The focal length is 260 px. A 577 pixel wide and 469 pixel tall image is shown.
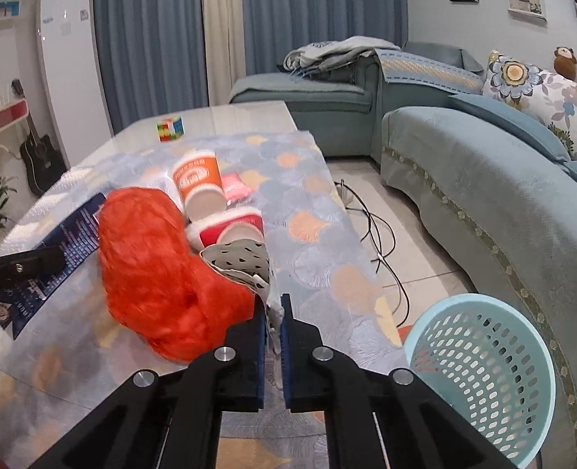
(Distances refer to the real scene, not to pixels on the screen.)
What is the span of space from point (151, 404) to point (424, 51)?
229.9cm

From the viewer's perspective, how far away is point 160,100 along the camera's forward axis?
5.990 feet

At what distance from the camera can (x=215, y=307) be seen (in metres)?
0.137

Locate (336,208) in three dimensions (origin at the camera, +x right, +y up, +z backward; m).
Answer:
(0.062, 0.034, -0.333)

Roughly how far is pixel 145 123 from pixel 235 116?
0.435m

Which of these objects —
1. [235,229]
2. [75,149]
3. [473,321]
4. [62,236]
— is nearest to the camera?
[62,236]

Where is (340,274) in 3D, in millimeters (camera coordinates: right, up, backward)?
(50, -38, -244)

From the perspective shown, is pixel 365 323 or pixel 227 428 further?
pixel 365 323

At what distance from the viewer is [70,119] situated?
1.288 metres

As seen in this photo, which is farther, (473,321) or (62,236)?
(473,321)

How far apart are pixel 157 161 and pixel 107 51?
83.15 inches

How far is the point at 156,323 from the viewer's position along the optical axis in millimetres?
138

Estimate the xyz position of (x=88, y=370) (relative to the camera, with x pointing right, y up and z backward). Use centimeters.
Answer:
(-17.1, -11.7, -15.0)

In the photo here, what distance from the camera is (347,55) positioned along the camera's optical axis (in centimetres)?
112.2

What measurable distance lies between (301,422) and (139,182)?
46.0 cm

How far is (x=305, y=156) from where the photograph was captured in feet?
1.521

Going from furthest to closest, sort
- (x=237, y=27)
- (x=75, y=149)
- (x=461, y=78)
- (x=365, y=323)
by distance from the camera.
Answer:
(x=237, y=27) → (x=75, y=149) → (x=461, y=78) → (x=365, y=323)

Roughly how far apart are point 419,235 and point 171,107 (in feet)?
6.938

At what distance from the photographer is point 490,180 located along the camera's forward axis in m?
0.533

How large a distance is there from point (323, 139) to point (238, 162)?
942 millimetres

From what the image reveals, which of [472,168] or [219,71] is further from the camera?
[219,71]

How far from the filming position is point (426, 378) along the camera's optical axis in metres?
0.392

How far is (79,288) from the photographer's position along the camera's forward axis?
0.735ft
